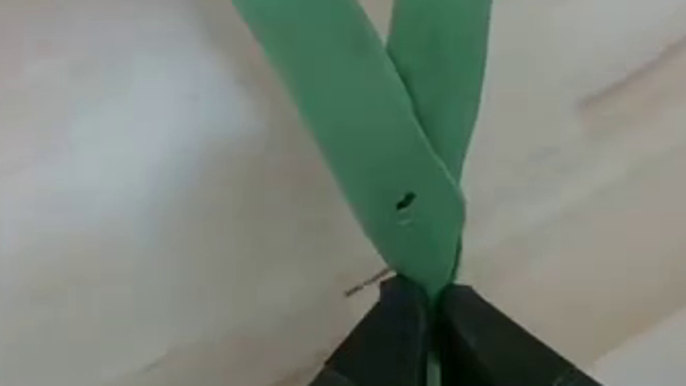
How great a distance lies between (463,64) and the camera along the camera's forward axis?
101 mm

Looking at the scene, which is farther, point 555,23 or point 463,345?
point 555,23

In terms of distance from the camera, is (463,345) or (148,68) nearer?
(463,345)

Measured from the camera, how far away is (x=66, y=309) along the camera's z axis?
0.414 feet

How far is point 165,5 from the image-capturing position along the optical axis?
0.422 feet

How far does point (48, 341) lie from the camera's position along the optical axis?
0.126 metres

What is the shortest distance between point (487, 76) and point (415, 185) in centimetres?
4.7

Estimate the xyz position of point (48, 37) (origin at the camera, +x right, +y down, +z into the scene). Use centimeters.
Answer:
(-5.4, -2.9, 12.5)

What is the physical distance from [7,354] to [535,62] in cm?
11.9

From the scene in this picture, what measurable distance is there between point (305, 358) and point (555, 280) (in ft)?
0.185

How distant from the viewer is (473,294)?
9.9cm

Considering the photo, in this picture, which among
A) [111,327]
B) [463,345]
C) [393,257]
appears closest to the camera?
[463,345]

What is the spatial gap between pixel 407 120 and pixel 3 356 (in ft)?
0.285

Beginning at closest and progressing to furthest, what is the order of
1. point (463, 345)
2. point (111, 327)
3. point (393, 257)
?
1. point (463, 345)
2. point (393, 257)
3. point (111, 327)

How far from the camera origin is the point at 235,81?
0.430 feet

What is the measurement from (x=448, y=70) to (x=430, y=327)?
0.127 feet

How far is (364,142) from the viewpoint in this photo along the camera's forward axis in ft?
0.337

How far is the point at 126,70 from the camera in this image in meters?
0.128

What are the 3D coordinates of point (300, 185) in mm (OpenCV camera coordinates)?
(-8, -1, 133)

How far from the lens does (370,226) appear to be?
0.106m

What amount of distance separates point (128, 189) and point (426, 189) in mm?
59

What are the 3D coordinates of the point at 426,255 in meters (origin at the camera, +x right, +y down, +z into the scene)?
(0.013, 0.010, 0.105)
